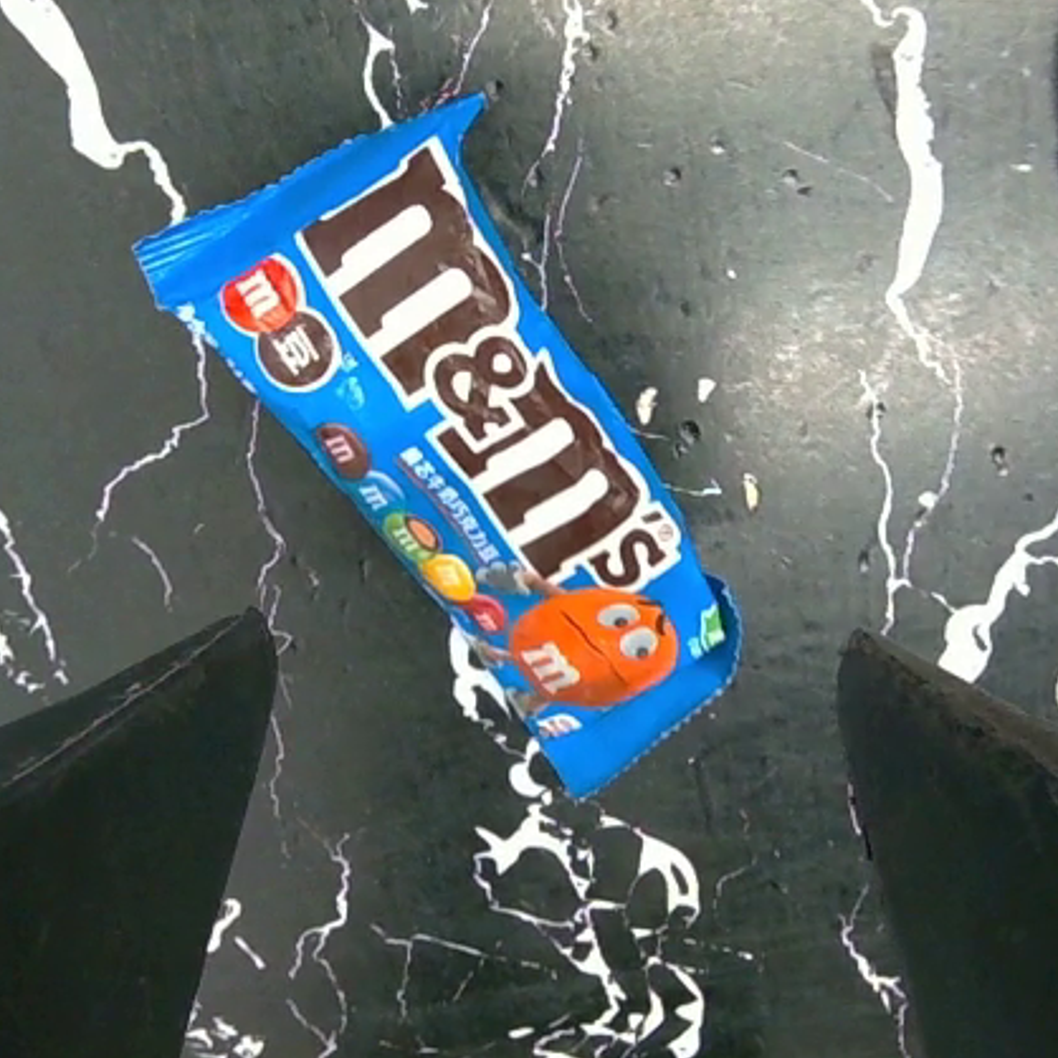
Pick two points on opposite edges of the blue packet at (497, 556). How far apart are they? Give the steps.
Physical size ≈ 12.8 cm
Edge pixels: (304, 167), (607, 779)
Size in the image = sqrt((607 - 304)^2 + (779 - 167)^2) = 683 px
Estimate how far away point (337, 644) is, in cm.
21.2
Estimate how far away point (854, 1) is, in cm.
16.7
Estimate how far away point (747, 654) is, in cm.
21.7
